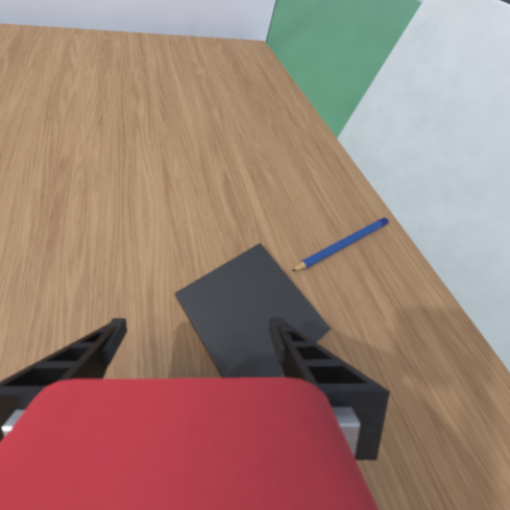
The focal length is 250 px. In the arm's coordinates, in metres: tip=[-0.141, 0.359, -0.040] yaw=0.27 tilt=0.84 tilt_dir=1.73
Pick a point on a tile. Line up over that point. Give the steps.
Tile: at (244, 313)
Spot straight below the gripper: (194, 339)
Gap right in the picture ≈ 0.034 m
Gap up in the picture ≈ 0.015 m
Picture right, in the arm's axes = (cos(yaw), sin(yaw)) = (cos(0.27), sin(0.27)) = (0.964, 0.267)
Picture up, in the arm's axes = (-sin(yaw), cos(yaw)) = (-0.267, 0.964)
Move = gap right · picture right + gap up · picture up = 0.034 · (0.964, 0.267) + 0.015 · (-0.267, 0.964) = (0.029, 0.024) m
Goal = tip + move = (-0.141, 0.359) + (0.029, 0.024) = (-0.112, 0.383) m
Length of the move = √(0.029² + 0.024²) = 0.038 m
Lined up before moving (within 0.02 m)? 0.038 ≥ 0.02, so no
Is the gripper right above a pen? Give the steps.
Pen: at (340, 244)
Spot straight below the gripper: (194, 339)
Gap right in the picture ≈ 0.125 m
Gap up in the picture ≈ 0.076 m
Picture right, in the arm's axes = (cos(yaw), sin(yaw)) = (cos(0.27), sin(0.27)) = (0.964, 0.267)
Picture up, in the arm's axes = (-sin(yaw), cos(yaw)) = (-0.267, 0.964)
Move = gap right · picture right + gap up · picture up = 0.125 · (0.964, 0.267) + 0.076 · (-0.267, 0.964) = (0.100, 0.107) m
Goal = tip + move = (-0.141, 0.359) + (0.100, 0.107) = (-0.041, 0.466) m
Length of the move = √(0.100² + 0.107²) = 0.146 m
Lined up (within 0.02 m)? 0.146 ≥ 0.02, so no
